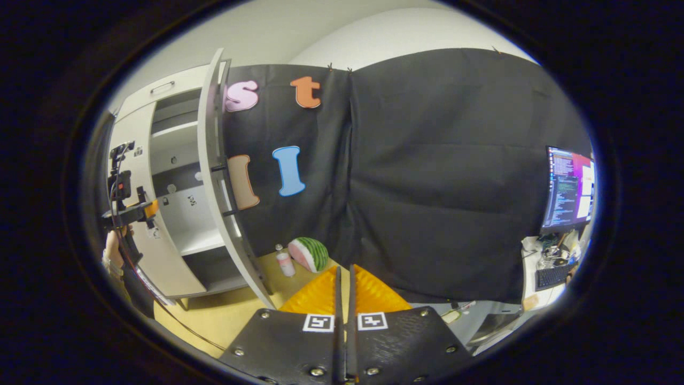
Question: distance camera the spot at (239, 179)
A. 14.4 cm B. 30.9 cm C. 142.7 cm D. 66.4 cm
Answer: D

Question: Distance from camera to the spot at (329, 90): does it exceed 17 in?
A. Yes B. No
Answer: A

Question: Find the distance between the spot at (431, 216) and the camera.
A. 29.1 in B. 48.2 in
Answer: A

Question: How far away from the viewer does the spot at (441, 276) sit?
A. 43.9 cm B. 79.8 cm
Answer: B

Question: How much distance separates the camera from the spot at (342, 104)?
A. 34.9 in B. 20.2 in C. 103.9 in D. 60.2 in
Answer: A

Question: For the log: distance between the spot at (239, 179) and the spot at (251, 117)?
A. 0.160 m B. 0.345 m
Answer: B

